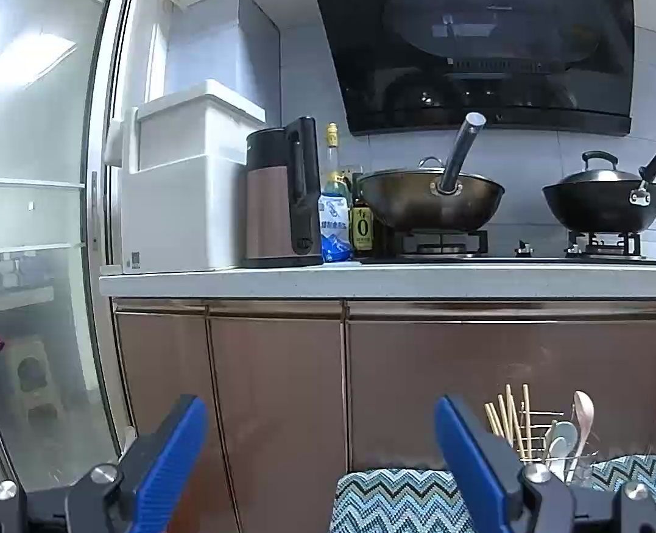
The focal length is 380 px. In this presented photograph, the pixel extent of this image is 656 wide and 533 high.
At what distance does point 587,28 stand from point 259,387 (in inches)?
43.10

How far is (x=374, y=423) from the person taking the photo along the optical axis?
0.576m

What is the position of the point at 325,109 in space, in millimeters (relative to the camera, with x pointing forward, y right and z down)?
(1158, -7, -519)

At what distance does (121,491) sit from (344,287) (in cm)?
50.8

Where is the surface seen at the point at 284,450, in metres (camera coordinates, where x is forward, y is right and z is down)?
(0.630, -0.080, 0.339)

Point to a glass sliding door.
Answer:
(16, 253)

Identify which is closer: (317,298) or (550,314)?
(550,314)

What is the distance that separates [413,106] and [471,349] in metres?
0.760

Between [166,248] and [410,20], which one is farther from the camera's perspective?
[410,20]

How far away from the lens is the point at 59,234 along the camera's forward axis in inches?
31.27

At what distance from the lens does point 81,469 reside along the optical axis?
78.2 centimetres

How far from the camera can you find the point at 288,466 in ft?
2.070

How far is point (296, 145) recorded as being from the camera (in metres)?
0.618

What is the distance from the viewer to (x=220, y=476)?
2.245 ft

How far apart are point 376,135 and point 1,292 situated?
1.133 meters

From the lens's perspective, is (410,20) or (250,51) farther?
(250,51)

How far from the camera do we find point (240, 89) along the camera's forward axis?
90.9cm

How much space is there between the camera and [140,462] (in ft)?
0.250

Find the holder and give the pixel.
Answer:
(564,454)
